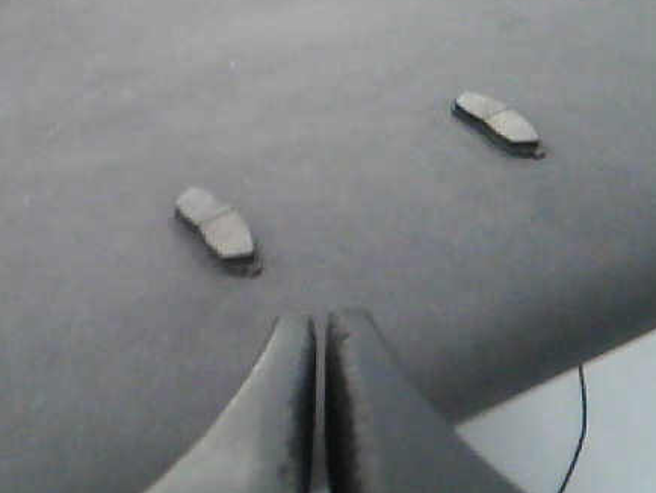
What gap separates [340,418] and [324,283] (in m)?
0.417

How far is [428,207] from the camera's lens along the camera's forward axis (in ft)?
1.894

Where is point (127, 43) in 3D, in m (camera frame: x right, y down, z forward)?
(-0.236, -0.239, 0.860)

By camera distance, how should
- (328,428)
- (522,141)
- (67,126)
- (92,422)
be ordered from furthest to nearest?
(67,126) > (522,141) > (92,422) > (328,428)

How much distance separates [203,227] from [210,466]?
48.4cm

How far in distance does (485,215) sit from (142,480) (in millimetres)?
304

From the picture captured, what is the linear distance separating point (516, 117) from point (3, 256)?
43.3 centimetres

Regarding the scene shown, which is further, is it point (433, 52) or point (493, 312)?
point (433, 52)

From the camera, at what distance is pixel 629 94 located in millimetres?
695

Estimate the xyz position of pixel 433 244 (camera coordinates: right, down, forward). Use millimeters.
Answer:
(76, -2, 544)

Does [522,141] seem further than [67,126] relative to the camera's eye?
No

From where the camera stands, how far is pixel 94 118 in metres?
0.717

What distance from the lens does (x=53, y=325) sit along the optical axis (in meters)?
0.502

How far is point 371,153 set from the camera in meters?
0.642

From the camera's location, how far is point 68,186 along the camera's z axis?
0.627 m

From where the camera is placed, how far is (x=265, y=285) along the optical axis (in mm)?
520

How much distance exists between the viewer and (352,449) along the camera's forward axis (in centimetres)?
8.8

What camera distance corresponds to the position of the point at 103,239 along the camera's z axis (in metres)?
0.568

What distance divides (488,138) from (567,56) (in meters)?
0.188

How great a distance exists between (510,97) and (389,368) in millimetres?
647

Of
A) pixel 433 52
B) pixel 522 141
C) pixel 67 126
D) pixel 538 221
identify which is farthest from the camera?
pixel 433 52

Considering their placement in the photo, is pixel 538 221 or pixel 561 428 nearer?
pixel 538 221

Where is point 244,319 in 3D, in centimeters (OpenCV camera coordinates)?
(-5.5, 4.8, 49.7)
